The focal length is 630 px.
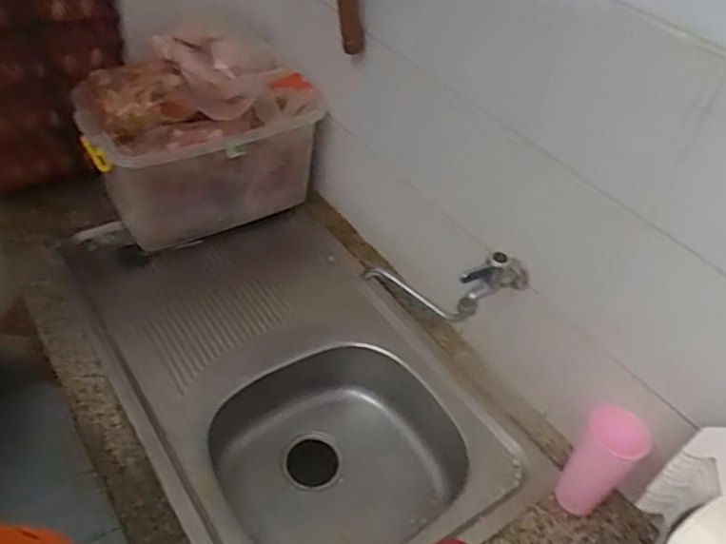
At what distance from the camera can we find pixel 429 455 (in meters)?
1.126

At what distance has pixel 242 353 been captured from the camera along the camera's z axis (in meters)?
1.083

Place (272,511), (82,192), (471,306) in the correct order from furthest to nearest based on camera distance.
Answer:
(82,192) > (272,511) > (471,306)

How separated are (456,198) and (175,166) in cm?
56.5

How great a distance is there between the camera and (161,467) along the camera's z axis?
0.880 metres

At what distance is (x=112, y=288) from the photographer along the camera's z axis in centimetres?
112.7

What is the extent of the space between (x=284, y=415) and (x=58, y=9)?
0.833m

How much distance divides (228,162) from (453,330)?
1.673 ft

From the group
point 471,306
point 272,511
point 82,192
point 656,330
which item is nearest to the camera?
point 656,330

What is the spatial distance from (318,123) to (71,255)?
0.528 m

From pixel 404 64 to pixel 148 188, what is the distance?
51.1 centimetres

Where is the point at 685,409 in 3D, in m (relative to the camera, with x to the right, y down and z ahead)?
(0.408, 0.174, 0.793)

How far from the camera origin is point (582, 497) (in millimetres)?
883

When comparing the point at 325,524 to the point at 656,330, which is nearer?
the point at 656,330

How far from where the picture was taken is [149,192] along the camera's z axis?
1121 mm

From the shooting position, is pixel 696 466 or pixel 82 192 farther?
pixel 82 192

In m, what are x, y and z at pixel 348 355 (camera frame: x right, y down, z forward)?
(-0.025, 0.149, 1.122)

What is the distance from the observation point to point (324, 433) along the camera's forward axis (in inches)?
44.22

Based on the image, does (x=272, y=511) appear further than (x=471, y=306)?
Yes

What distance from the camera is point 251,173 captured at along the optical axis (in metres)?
1.214

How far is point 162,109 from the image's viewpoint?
3.687 ft

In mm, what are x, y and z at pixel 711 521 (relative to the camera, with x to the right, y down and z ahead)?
(402, 288, 725)

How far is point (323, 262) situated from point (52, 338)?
511mm
